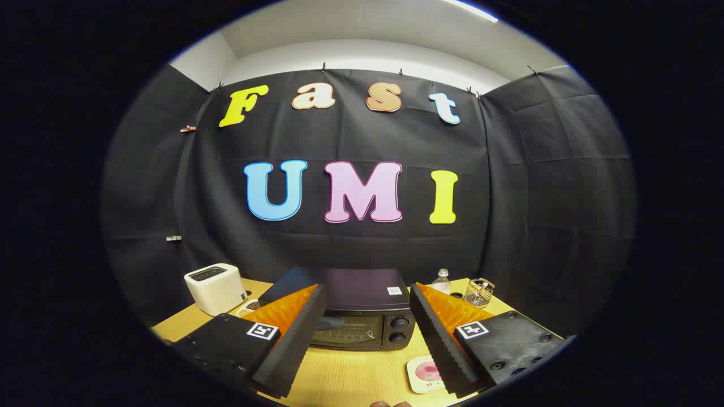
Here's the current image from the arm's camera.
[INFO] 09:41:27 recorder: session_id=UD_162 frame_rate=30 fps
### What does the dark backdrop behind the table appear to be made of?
The backdrop appears to be made of black fabric.

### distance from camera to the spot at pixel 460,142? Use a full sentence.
Along the camera's viewing axis, the spot at pixel 460,142 is 96.7 cm out.

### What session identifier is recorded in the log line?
UD_162

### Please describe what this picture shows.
The picture shows a fisheye view past two dark gripper jaws with orange inner parts towards a table holding a black oven-like appliance, a white appliance and some smaller items, with colourful letters reading "Fast UMI" on a black backdrop.

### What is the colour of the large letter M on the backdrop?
The letter M is pink.

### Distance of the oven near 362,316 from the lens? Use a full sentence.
The range from the camera to the oven near 362,316 is 29.9 cm.

